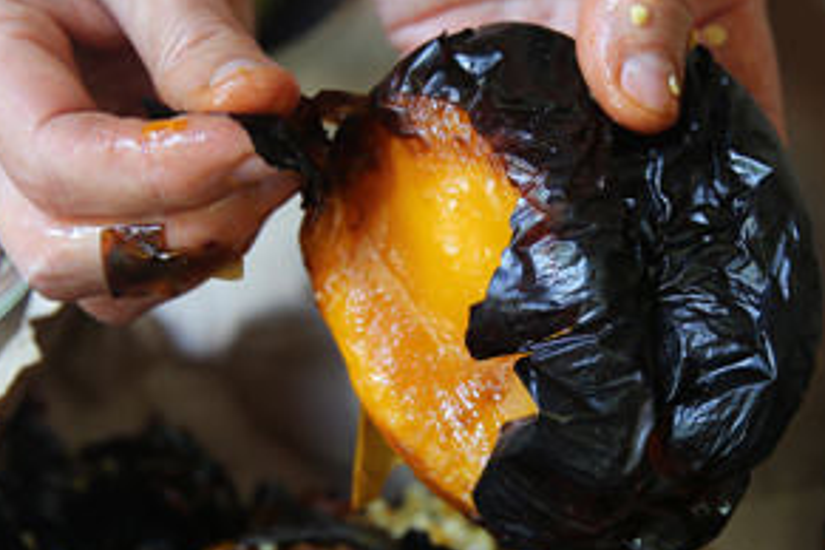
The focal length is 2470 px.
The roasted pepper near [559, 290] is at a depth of 41.3cm.
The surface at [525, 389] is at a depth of 42.2cm.
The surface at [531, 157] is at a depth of 42.0cm.
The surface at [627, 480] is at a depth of 42.1cm.
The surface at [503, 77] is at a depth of 42.8cm.
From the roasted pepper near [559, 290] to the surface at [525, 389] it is 2.0cm.
